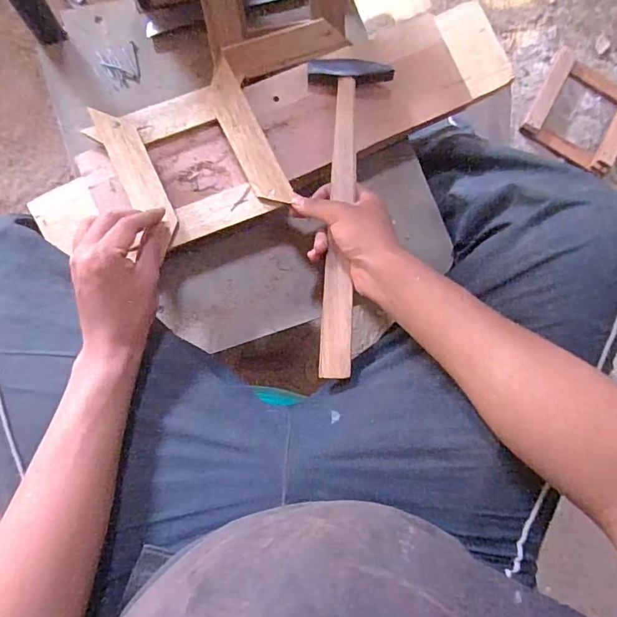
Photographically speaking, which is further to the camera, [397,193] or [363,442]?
[397,193]

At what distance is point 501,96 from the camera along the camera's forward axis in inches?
34.23

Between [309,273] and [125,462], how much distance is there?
0.871 ft

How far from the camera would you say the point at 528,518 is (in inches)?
15.92

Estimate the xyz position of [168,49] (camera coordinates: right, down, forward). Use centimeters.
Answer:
(-16.2, -30.0, 55.4)

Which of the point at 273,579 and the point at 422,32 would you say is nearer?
the point at 273,579

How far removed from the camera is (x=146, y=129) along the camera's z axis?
485 millimetres

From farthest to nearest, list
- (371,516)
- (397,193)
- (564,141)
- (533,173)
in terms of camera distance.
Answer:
(564,141) → (397,193) → (533,173) → (371,516)

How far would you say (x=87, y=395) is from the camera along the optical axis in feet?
1.275

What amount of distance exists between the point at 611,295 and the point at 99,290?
1.405 feet

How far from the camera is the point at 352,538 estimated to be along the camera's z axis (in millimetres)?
313

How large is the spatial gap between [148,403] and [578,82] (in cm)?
116.4

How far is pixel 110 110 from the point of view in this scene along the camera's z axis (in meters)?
0.534

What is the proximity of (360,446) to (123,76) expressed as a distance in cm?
47.7

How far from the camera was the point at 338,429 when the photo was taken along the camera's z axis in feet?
1.402

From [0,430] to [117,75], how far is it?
1.287ft

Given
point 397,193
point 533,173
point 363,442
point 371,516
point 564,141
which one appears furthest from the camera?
point 564,141

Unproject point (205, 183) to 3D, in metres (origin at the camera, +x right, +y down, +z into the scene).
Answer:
(-0.107, -0.131, 0.501)

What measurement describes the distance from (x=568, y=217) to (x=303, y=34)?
329 millimetres

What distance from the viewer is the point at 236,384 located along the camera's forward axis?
1.500ft

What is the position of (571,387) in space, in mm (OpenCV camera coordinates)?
(187, 57, 342)

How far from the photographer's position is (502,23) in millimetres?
1090

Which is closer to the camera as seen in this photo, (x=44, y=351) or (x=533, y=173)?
(x=44, y=351)
